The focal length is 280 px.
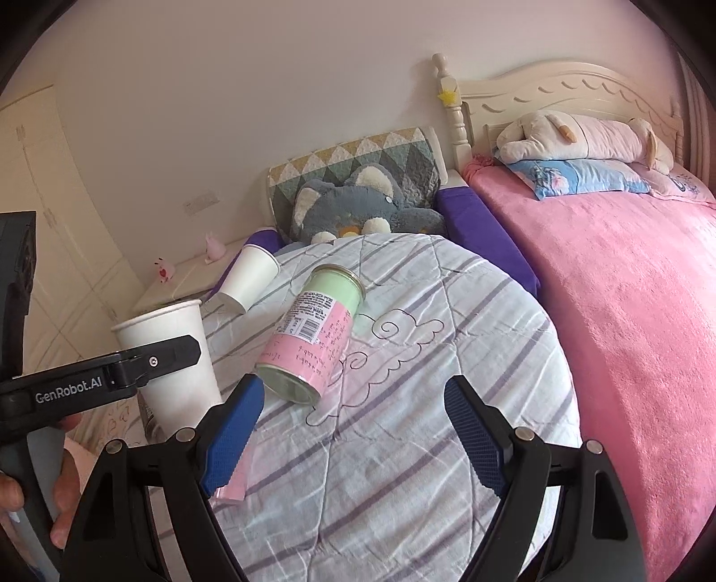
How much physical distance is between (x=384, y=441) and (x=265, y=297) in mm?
287

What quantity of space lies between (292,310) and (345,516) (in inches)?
7.17

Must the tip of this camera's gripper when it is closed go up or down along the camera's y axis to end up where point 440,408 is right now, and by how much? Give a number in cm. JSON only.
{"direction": "down", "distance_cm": 4.4}

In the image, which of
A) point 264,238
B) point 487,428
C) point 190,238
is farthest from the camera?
point 190,238

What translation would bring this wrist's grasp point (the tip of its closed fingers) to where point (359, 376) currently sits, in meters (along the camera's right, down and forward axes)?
(0.005, 0.028, 0.123)

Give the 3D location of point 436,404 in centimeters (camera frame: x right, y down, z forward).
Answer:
(6.7, 7.8, 20.5)

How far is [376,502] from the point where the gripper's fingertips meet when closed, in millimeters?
106

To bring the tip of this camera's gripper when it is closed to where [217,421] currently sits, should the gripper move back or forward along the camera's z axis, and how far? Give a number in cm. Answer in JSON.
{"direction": "back", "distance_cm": 5.1}

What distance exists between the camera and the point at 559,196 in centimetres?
64.4

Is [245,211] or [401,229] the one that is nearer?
[401,229]

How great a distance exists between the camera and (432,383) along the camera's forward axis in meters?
0.221

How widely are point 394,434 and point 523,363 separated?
0.126 m

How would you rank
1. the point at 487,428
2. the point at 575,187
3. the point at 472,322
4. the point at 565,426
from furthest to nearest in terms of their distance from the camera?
the point at 575,187, the point at 472,322, the point at 565,426, the point at 487,428

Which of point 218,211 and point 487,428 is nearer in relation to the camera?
point 487,428

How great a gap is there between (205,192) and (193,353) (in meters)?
1.416

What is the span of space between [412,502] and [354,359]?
0.149 metres

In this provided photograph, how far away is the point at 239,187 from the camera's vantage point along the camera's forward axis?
119.4 cm

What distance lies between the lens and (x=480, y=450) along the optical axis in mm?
75

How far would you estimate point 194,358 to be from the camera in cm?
14.0

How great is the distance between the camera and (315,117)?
3.151 ft

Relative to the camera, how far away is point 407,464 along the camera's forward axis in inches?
6.89

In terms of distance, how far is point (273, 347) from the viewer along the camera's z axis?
0.734 feet

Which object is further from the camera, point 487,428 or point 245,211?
point 245,211

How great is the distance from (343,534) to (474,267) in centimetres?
31.2

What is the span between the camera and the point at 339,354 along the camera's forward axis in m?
0.252

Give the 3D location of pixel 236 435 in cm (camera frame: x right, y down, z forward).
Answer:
(-4.0, 4.4, 8.2)

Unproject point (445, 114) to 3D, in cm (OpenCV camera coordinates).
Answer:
(38.2, -79.3, 89.2)
